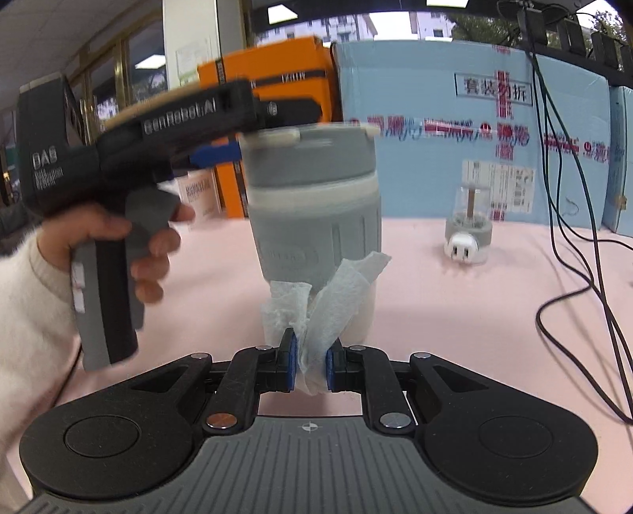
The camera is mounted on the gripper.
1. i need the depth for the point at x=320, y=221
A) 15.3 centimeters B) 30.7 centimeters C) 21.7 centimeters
A
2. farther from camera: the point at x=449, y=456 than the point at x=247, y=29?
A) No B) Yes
A
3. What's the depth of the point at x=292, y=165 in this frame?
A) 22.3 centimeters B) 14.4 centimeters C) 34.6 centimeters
B
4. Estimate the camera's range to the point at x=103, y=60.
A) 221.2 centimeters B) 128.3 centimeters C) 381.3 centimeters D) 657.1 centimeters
A
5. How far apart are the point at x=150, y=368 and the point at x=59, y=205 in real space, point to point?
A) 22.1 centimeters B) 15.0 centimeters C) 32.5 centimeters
B
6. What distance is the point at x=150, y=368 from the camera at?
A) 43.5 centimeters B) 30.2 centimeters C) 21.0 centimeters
C
